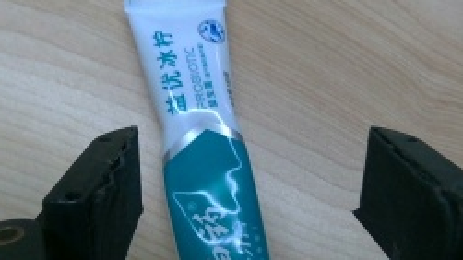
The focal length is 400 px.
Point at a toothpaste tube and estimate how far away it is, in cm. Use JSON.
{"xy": [178, 23], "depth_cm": 17.2}
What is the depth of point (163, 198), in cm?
17.0
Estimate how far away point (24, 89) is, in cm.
17.3
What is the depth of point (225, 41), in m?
0.177
